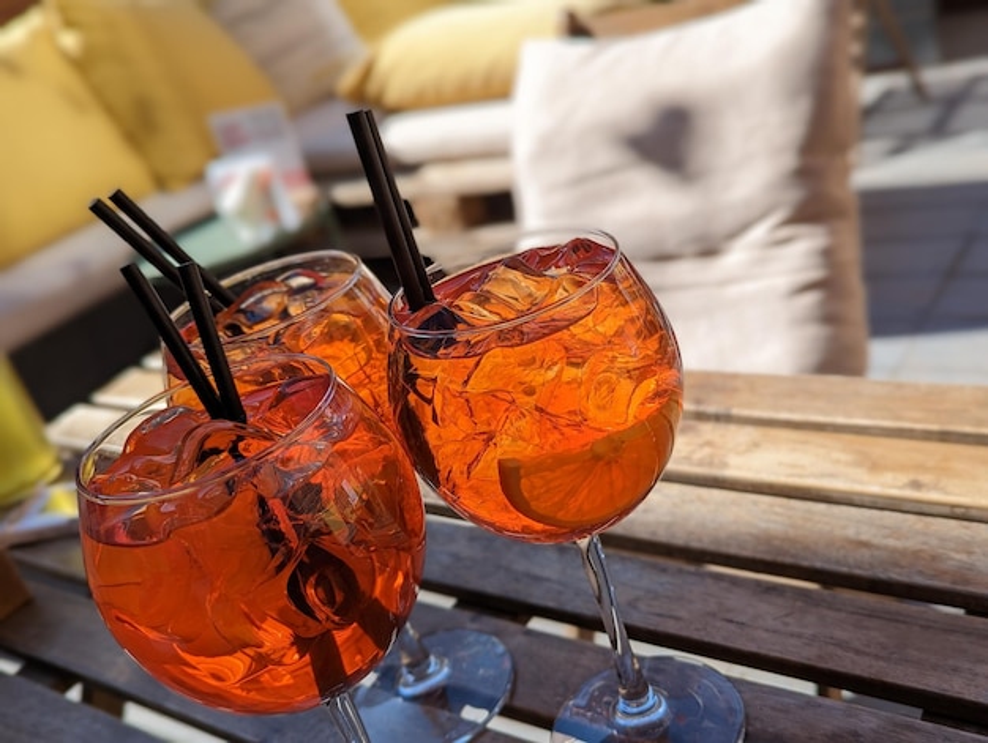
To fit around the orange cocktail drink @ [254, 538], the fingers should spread 10.8cm.
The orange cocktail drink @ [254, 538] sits 49.3cm from the camera.
